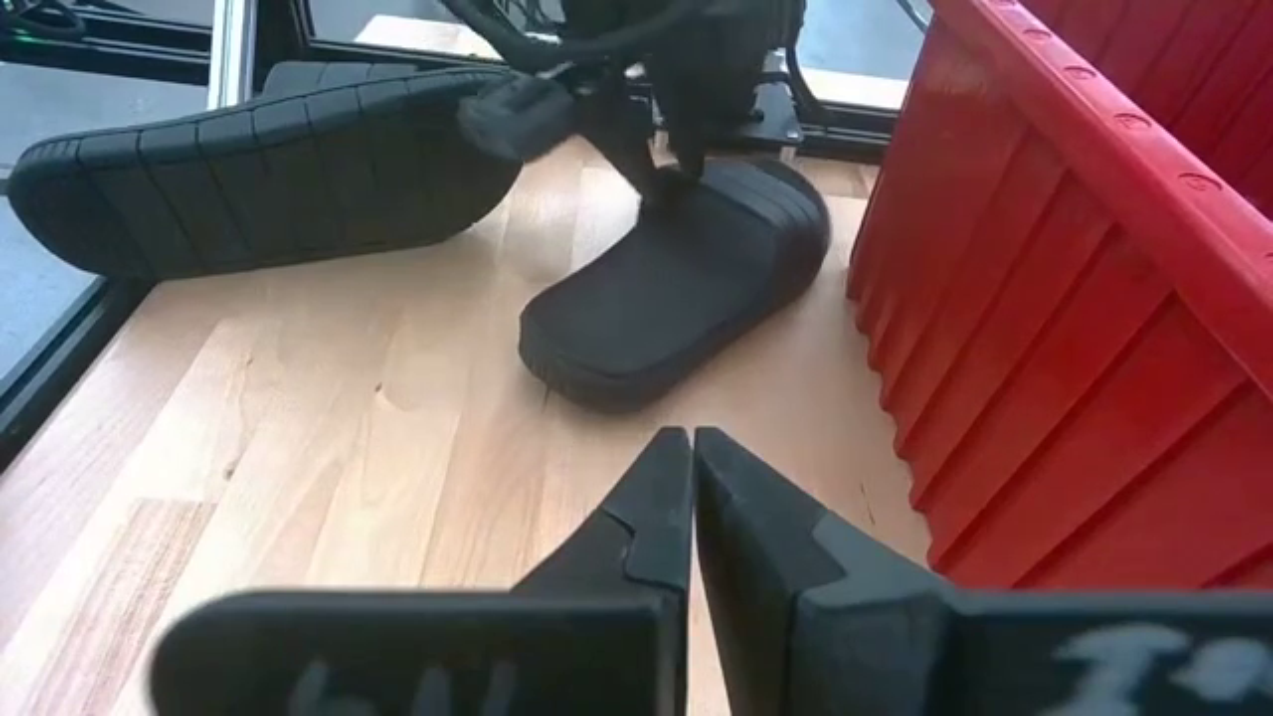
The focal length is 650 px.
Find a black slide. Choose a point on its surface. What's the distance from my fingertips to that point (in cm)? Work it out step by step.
Where the fingertips would meet: pixel (701, 467), depth ≈ 10.9 cm
Black slide: pixel (333, 170), depth ≈ 35.0 cm
Forward = object depth - fingertip depth = 35.0 - 10.9 = 24.1 cm
Right of the fingertips ≈ -17.8 cm
Down from the fingertips ≈ -12.1 cm
Total distance = √(forward² + right² + down²) = √(24.1² + (-17.8)² + (-12.1)²) = 32.3 cm
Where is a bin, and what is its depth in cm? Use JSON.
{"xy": [1063, 269], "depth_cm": 21.4}
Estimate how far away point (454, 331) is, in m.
0.371
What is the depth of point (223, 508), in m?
0.282
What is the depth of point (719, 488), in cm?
8.6
